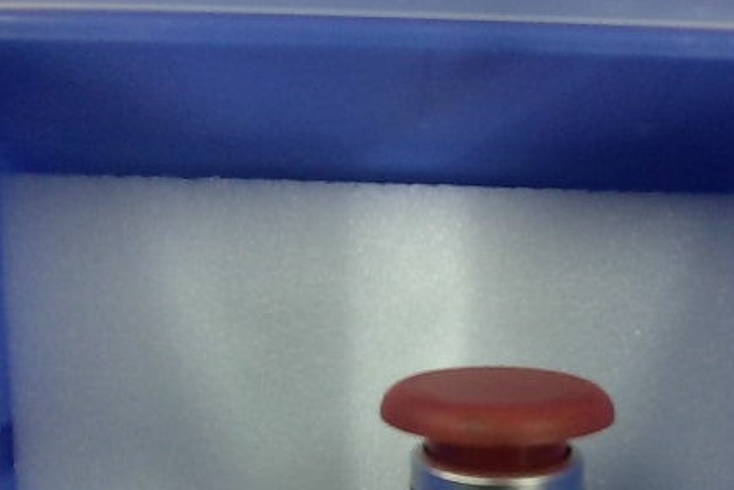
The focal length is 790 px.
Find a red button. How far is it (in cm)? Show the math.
Pixel: (501, 420)
Endpoints: (385, 420), (612, 420)
Size in the image = 612 - 385 = 227 px
Real size ≈ 4.2 cm
Depth = focal length · real size / size in the image = 790 · 4.2 / 227 = 14.6 cm
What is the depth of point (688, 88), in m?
0.143
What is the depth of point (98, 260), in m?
0.174
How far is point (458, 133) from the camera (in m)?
0.157
